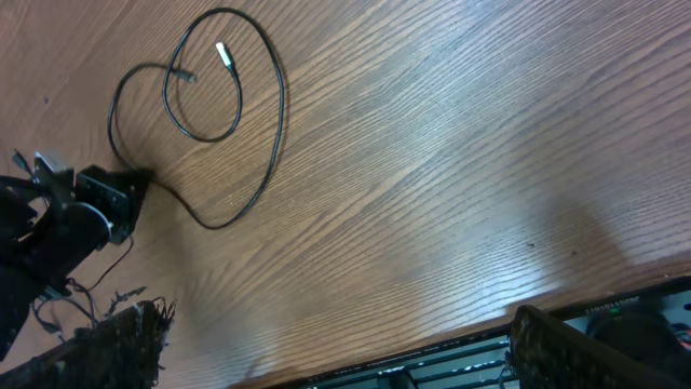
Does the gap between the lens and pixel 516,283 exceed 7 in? Yes
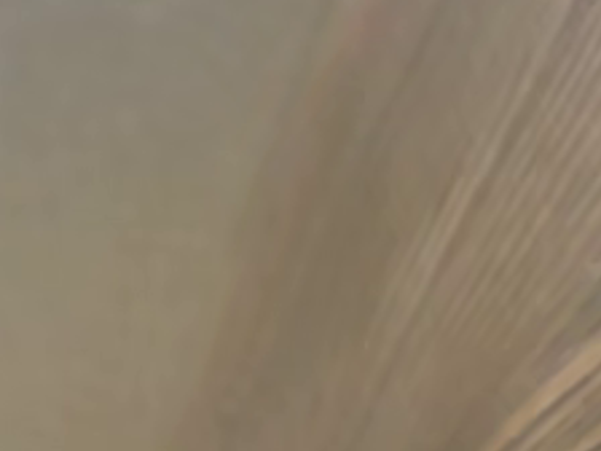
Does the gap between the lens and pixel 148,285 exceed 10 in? Yes
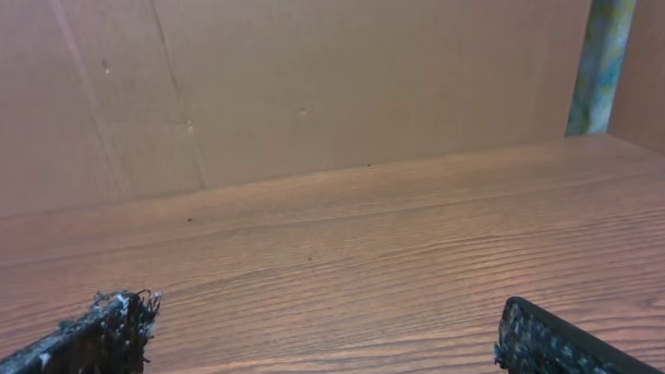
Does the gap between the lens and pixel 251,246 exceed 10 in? Yes
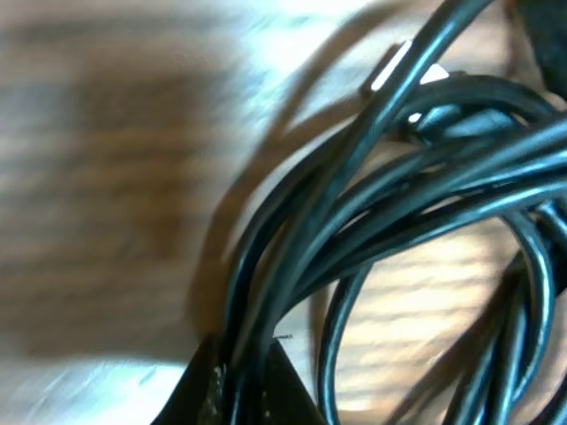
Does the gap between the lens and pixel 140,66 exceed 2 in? Yes
